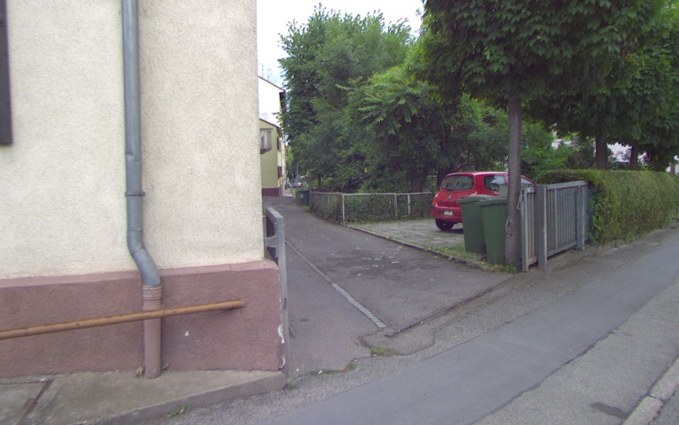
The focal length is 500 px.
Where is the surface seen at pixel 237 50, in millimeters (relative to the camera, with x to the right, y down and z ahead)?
(-704, -1066, 3317)

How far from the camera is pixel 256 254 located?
9955 millimetres

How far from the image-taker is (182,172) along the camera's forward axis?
10.8 feet

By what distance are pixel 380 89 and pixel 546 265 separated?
473 inches

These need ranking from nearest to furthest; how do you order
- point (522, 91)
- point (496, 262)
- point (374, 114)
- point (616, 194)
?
point (522, 91) < point (496, 262) < point (616, 194) < point (374, 114)

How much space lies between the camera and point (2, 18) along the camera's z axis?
288 cm

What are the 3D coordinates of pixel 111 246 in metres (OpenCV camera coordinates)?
(-1.51, 0.22, 3.22)

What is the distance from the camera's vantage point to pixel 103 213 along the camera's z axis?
10.5 feet

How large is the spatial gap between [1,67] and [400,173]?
17283 mm

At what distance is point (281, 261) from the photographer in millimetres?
9154

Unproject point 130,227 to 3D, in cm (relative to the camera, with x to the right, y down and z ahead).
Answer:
(-136, 9, 315)

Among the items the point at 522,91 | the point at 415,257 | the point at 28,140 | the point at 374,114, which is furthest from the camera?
the point at 374,114

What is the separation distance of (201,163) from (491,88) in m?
5.02

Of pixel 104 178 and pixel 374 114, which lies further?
pixel 374 114

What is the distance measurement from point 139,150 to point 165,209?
415mm

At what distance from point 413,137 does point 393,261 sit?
10.6m

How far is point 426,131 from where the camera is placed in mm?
18658

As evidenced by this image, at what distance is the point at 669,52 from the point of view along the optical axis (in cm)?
915

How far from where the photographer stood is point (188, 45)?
324 cm

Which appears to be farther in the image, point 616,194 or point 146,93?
point 616,194

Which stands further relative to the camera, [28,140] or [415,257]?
[415,257]

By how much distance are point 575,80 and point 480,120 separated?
1168cm

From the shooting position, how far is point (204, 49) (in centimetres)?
326
